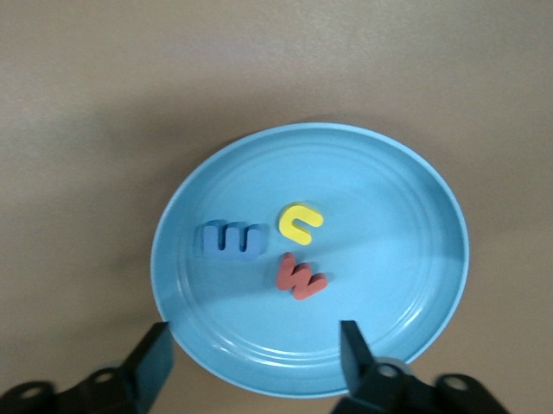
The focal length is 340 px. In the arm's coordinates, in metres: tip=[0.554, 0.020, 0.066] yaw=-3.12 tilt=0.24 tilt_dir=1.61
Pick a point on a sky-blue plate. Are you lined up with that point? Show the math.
Sky-blue plate: pixel (389, 246)
Spot straight below the gripper: (260, 262)
Offset right in the picture: about 0.087 m
Offset up in the picture: about 0.010 m
Picture right, in the arm's axes = (cos(yaw), sin(yaw)) = (cos(-3.12), sin(-3.12)) = (-1.000, -0.022)
Picture up, in the arm's axes = (-sin(yaw), cos(yaw)) = (0.022, -1.000)
Move = offset right * picture right + offset up * picture up = 0.087 * (-1.000, -0.022) + 0.010 * (0.022, -1.000) = (-0.087, -0.012) m
Goal = tip + move = (0.554, 0.020) + (-0.087, -0.012) = (0.467, 0.008) m
Length of the move = sqrt((-0.087)^2 + (-0.012)^2) = 0.088 m
Lined up (within 0.02 m)? 0.088 >= 0.02, so no
